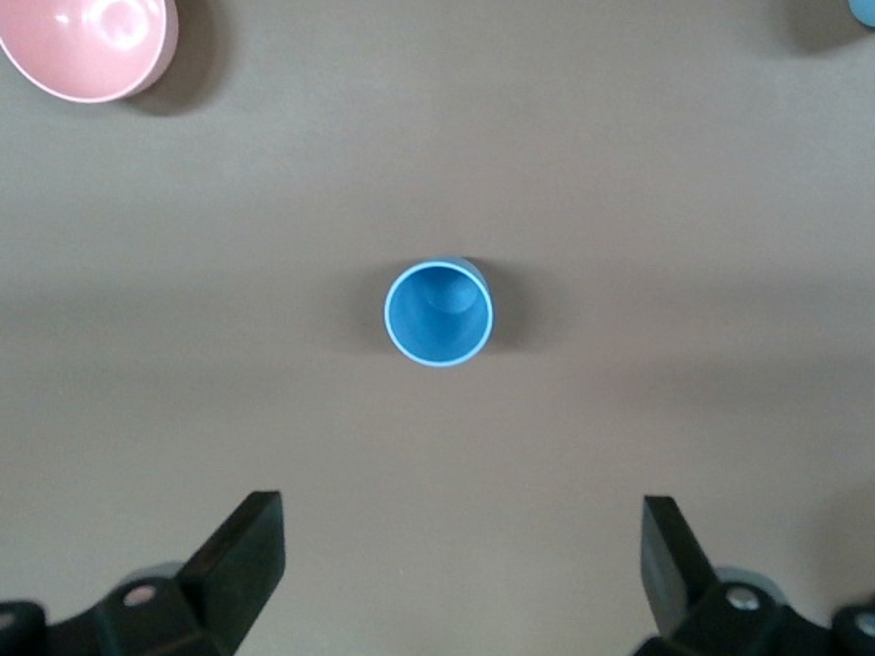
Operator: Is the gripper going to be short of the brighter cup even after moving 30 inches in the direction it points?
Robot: No.
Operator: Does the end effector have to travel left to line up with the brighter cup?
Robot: Yes.
